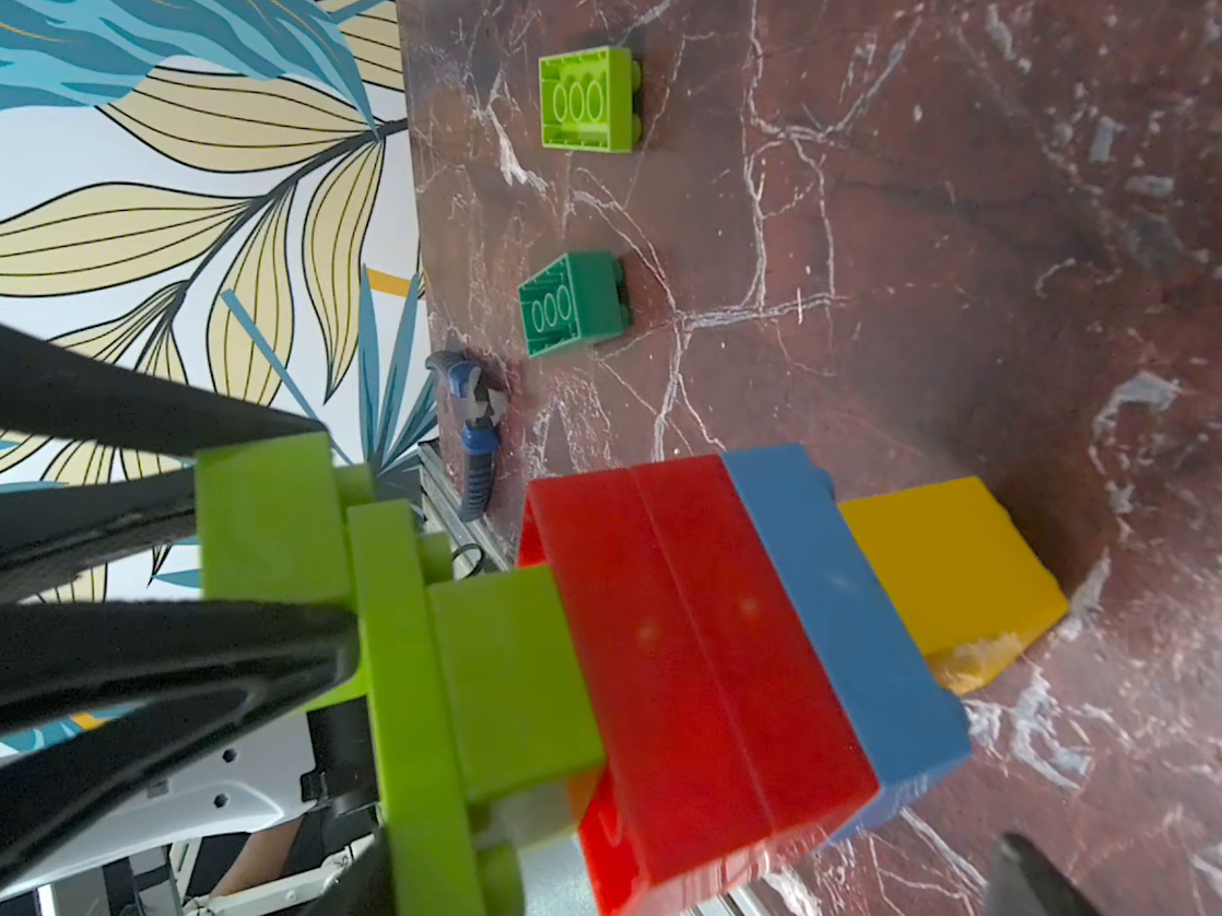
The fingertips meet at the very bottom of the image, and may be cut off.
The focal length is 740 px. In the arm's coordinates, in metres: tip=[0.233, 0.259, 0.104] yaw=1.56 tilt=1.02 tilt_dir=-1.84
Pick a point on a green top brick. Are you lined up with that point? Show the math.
Green top brick: pixel (584, 82)
Where the gripper would land if it went straight down: (715, 863)
Offset right in the picture ≈ -0.208 m
Offset up in the picture ≈ 0.130 m
Picture right, in the arm's axes = (cos(yaw), sin(yaw)) = (cos(1.56), sin(1.56)) = (0.011, 1.000)
Picture up, in the arm's axes = (-sin(yaw), cos(yaw)) = (-1.000, 0.011)
Move = offset right × picture right + offset up × picture up = -0.208 × (0.011, 1.000) + 0.130 × (-1.000, 0.011) = (-0.132, -0.207) m
Goal = tip + move = (0.233, 0.259) + (-0.132, -0.207) = (0.101, 0.052) m
Distance to move = √((-0.132)² + (-0.207)²) = 0.246 m
Lined up (within 0.02 m)? 0.246 ≥ 0.02, so no
